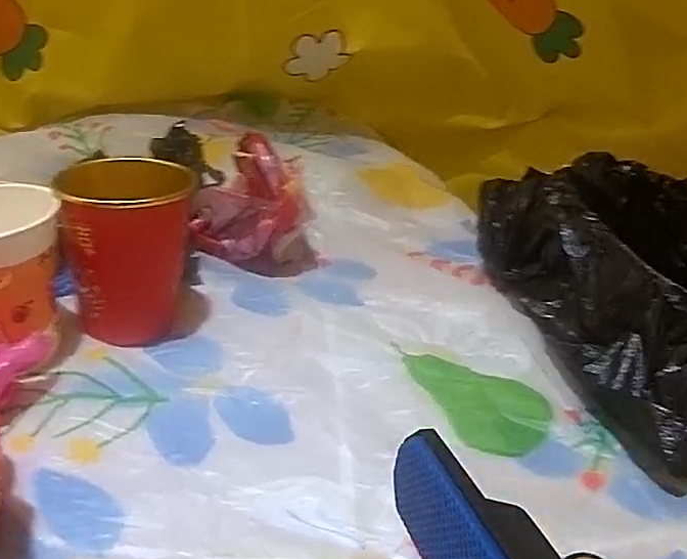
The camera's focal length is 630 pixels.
Compute the depth of the spot at pixel (352, 407) in camera coordinates. (Unit: millimetres) The spot at pixel (352, 407) sits about 290 mm away.
Is the spot at pixel (477, 437) in front of the spot at pixel (421, 162), as seen from the camera? yes
Need depth of the black bag at (680, 311) from the camera. (Unit: millimetres) About 310 mm.
Say the depth of the spot at pixel (625, 472). (Unit: millimetres) Depth: 264 mm.
What's the camera depth reading for the spot at pixel (213, 131) in millimetres? 579 mm, roughly.
At what distance from the camera does the spot at pixel (491, 305) appear in millimetres? The depth is 386 mm.
